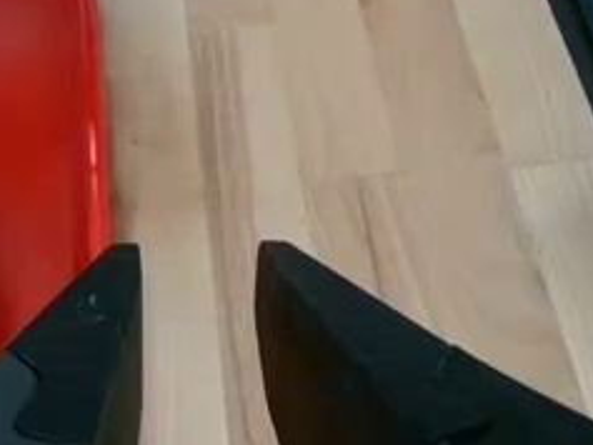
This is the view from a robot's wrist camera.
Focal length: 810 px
So how far away from us is the spot at pixel [253, 248] in this picture? No need to be exact.
384 millimeters
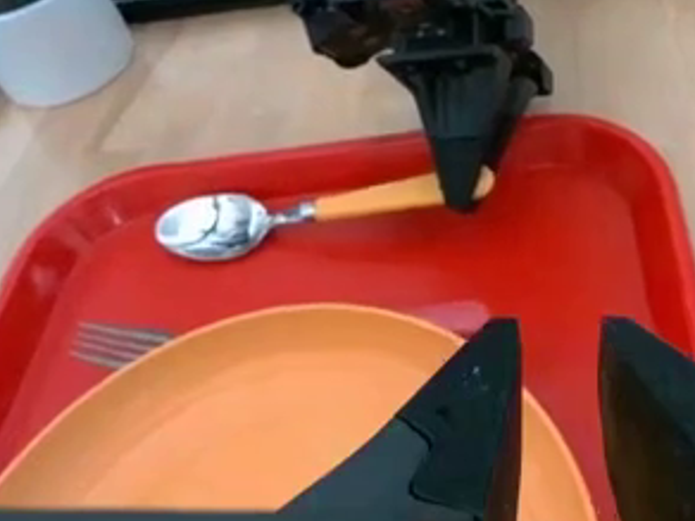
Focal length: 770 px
So how far away from us is the spot at pixel [667, 105] in this picture? No need to be exact.
419 millimeters
